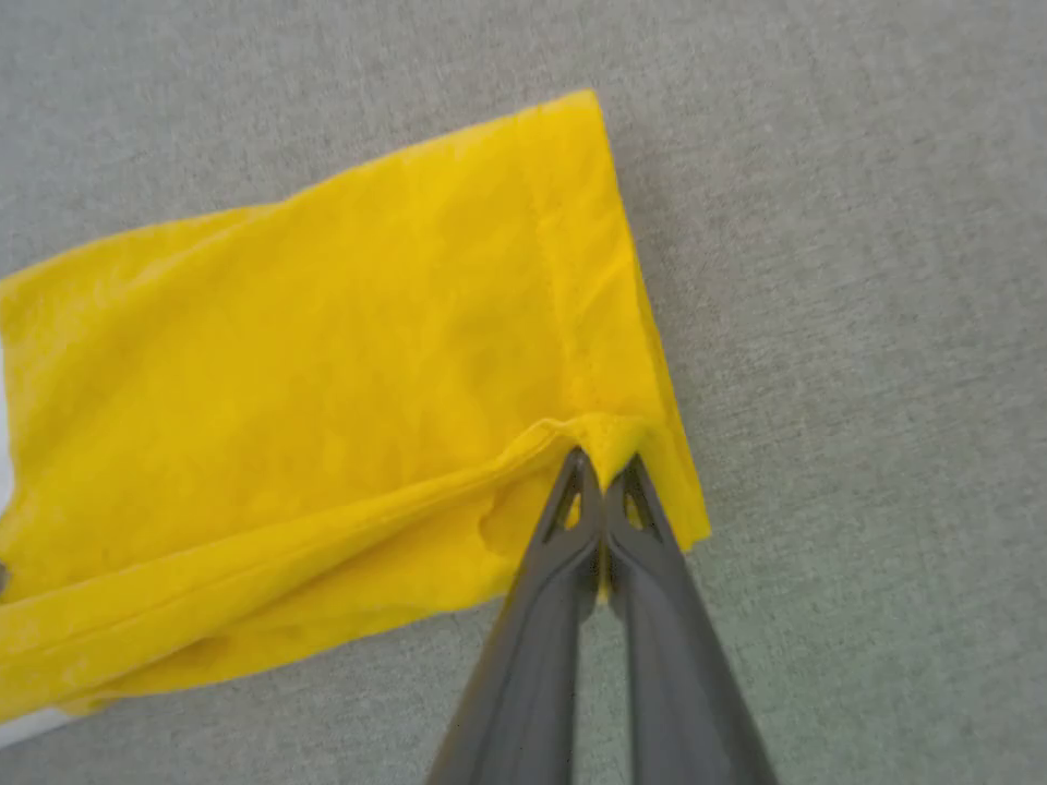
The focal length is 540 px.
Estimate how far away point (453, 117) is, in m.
0.133
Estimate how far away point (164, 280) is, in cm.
11.5
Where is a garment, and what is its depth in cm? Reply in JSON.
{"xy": [314, 372], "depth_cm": 11.2}
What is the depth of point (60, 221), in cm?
13.6
